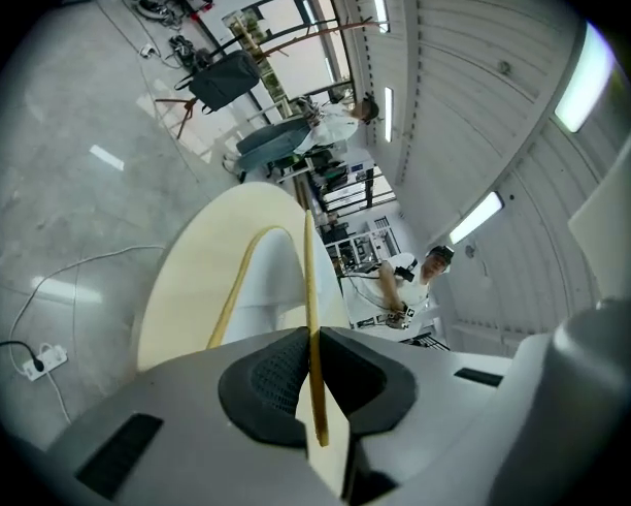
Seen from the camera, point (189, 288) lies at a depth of 0.1 m.
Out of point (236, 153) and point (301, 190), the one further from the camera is point (301, 190).
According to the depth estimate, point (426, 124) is 1.9 m from the camera.
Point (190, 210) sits 0.9 m from the camera.
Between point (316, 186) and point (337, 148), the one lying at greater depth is point (316, 186).
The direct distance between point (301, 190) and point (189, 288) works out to 4.5 m.
